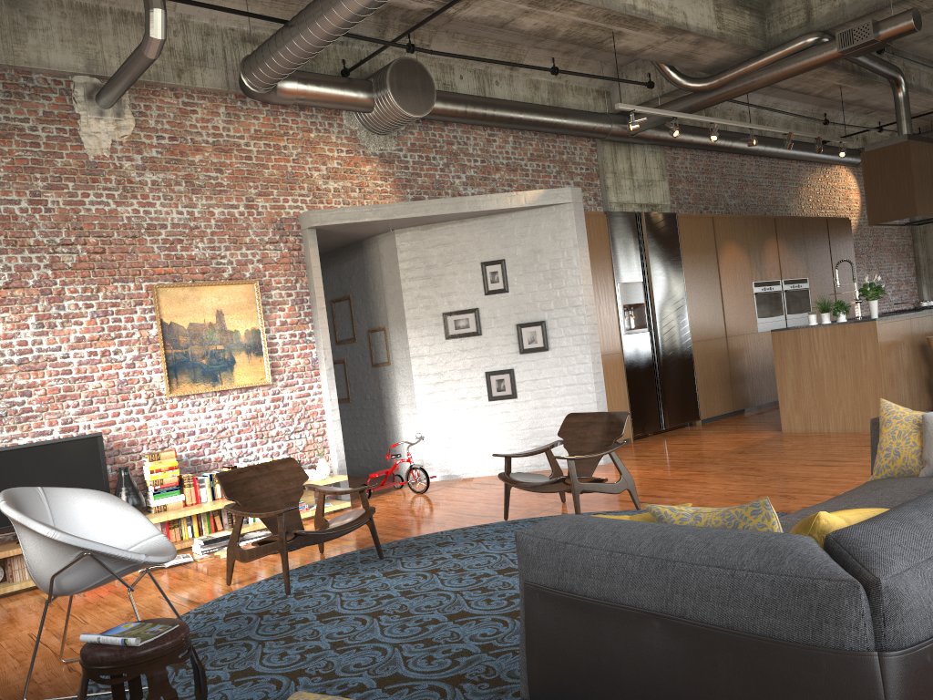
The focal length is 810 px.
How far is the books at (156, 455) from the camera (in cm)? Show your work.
Edge pixels: (141, 458), (176, 453)
Physical size ≈ 32.6 cm
Size in pixels = √((176 − 141)² + (458 − 453)²) = 35 px
Depth = focal length × physical size ÷ size in pixels = 810 × 32.6 ÷ 35 = 754.5 cm
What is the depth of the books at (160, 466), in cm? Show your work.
Edge pixels: (143, 469), (177, 463)
Physical size ≈ 31.7 cm
Size in pixels = √((177 − 143)² + (469 − 463)²) = 35 px
Depth = focal length × physical size ÷ size in pixels = 810 × 31.7 ÷ 35 = 733.6 cm
